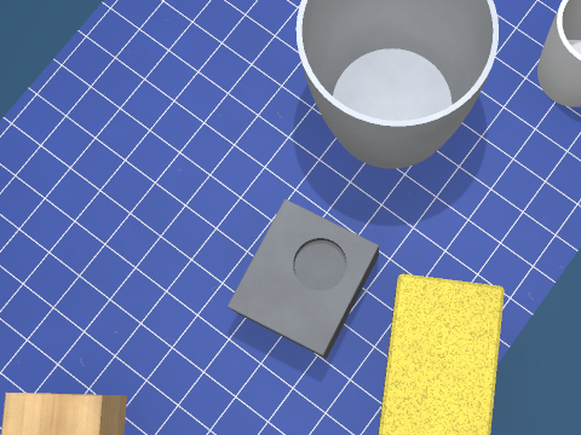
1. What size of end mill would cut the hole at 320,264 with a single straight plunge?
3.0 cm
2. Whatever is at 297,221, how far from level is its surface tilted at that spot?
0°
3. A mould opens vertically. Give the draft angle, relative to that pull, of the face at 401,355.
90°
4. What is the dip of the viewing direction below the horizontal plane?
78°
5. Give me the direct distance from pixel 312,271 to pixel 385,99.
12.1 cm
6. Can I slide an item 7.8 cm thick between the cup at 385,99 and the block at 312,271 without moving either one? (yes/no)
no
